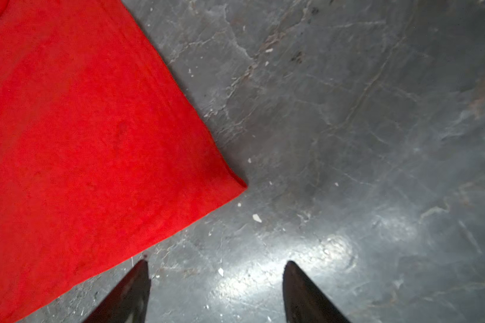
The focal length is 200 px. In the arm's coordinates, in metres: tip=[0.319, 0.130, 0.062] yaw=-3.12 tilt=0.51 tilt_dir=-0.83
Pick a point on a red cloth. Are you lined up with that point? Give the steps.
Red cloth: pixel (86, 166)
Spot straight below the gripper: (240, 223)
Error right in the picture ≈ -0.145 m
Error up in the picture ≈ 0.033 m
Picture right, in the arm's axes = (cos(yaw), sin(yaw)) = (cos(-3.12), sin(-3.12)) = (-1.000, -0.022)
Picture up, in the arm's axes = (-sin(yaw), cos(yaw)) = (0.022, -1.000)
Move = error right × picture right + error up × picture up = -0.145 × (-1.000, -0.022) + 0.033 × (0.022, -1.000) = (0.146, -0.030) m
Target = tip + move = (0.319, 0.130) + (0.146, -0.030) = (0.465, 0.100) m
Length of the move = √(0.146² + (-0.030)²) = 0.149 m
Lined up (within 0.02 m)? 0.149 ≥ 0.02, so no
